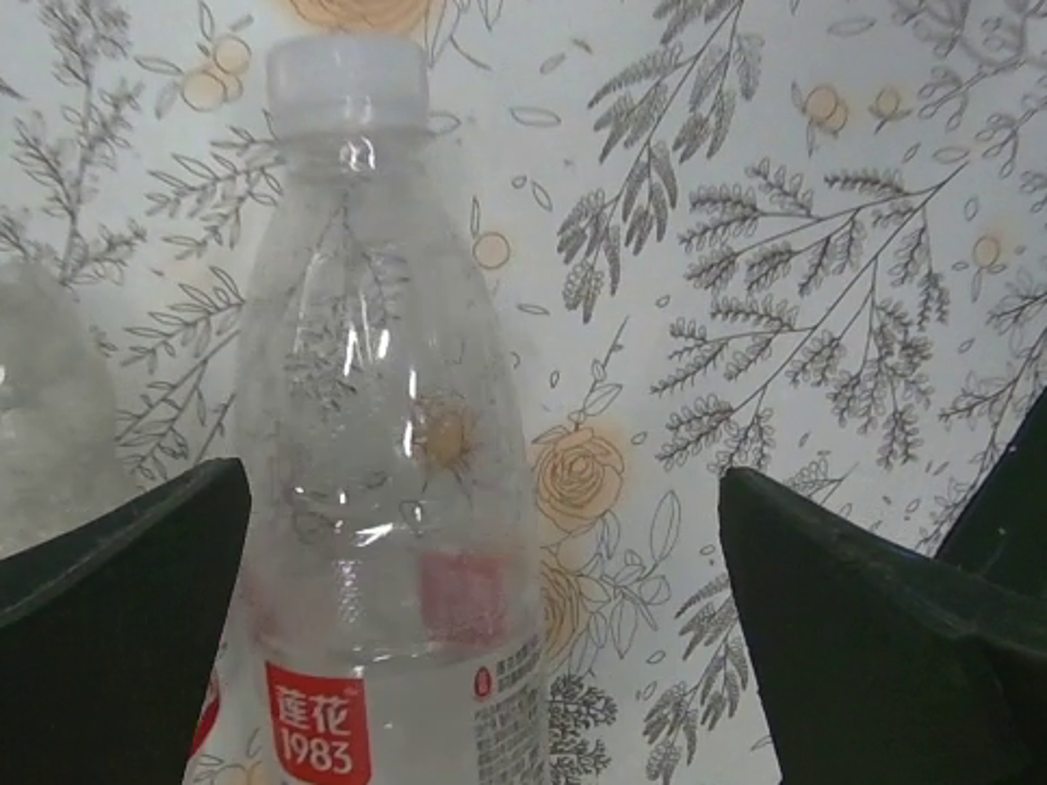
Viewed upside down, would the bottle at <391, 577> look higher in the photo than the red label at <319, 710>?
no
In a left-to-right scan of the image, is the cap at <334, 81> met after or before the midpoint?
before
